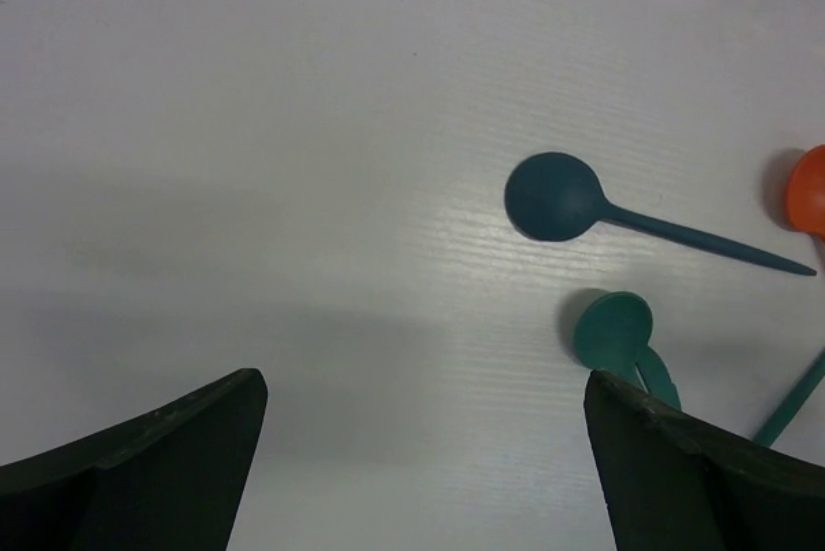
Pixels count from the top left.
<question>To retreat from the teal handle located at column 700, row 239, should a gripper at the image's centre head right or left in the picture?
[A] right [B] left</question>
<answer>[B] left</answer>
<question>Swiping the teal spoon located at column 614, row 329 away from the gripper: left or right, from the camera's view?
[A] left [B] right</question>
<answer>[B] right</answer>
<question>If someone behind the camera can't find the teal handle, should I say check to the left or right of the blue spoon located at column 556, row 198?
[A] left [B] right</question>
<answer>[B] right</answer>
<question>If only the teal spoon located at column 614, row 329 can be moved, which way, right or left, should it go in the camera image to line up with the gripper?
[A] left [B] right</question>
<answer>[A] left</answer>
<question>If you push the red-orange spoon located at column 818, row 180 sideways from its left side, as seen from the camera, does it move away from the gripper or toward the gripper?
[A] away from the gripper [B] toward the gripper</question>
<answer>[A] away from the gripper</answer>
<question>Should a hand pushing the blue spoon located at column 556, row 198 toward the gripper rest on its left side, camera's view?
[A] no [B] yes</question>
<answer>[A] no</answer>
